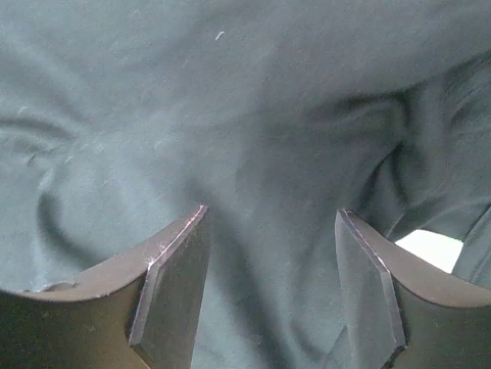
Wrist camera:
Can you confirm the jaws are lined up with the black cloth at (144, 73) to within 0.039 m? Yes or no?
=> no
